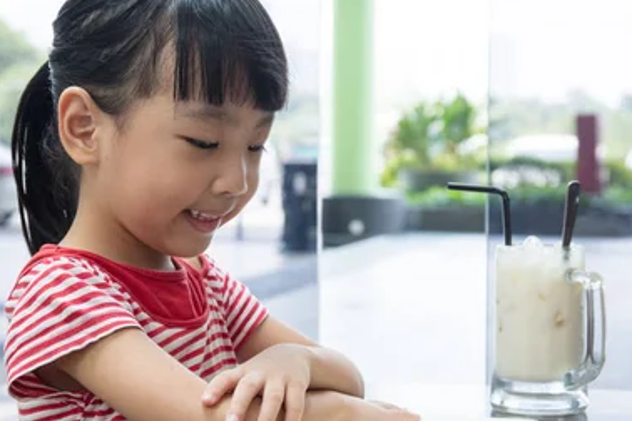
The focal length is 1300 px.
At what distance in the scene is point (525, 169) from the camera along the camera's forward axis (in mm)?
3665

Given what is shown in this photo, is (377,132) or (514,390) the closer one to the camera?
(514,390)

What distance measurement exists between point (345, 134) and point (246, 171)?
5968 millimetres

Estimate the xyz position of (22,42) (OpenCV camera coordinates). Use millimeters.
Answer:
(-1396, -799, 6191)

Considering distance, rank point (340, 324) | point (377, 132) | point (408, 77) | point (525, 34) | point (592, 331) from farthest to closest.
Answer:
1. point (408, 77)
2. point (377, 132)
3. point (340, 324)
4. point (525, 34)
5. point (592, 331)

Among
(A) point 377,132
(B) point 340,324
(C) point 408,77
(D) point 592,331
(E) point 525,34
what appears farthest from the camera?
(C) point 408,77

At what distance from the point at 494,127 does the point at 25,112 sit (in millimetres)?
2560

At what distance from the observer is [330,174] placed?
7.20 metres

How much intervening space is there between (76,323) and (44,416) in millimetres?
101

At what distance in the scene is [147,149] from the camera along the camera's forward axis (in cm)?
101

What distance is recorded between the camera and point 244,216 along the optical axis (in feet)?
21.6

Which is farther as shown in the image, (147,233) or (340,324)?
(340,324)

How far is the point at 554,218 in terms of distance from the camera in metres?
3.65

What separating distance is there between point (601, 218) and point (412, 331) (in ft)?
6.24

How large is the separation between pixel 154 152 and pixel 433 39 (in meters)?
11.2

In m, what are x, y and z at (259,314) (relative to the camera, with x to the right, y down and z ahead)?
(-0.05, 0.10, 1.22)

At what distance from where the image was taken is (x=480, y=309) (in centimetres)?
657

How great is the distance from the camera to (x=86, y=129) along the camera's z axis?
105 centimetres

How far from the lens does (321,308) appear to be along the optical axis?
6481 mm

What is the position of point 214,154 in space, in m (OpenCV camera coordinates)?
(-0.08, -0.04, 1.00)

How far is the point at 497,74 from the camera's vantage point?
12.1 feet

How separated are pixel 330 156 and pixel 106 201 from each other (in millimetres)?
6073

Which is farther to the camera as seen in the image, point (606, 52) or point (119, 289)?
point (606, 52)
